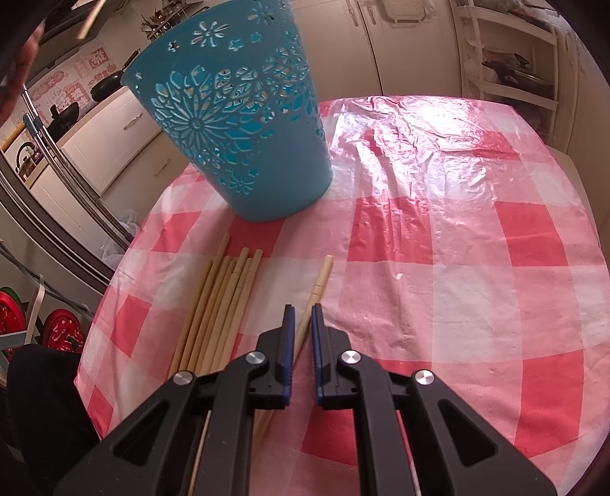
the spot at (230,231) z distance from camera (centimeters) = 20.0
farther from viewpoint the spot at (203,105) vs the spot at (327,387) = spot at (203,105)
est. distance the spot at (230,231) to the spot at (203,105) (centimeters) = 11.8
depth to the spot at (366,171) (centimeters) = 18.7
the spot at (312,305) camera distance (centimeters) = 13.3
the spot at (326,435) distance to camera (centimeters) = 8.9
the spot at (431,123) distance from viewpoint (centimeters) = 20.2
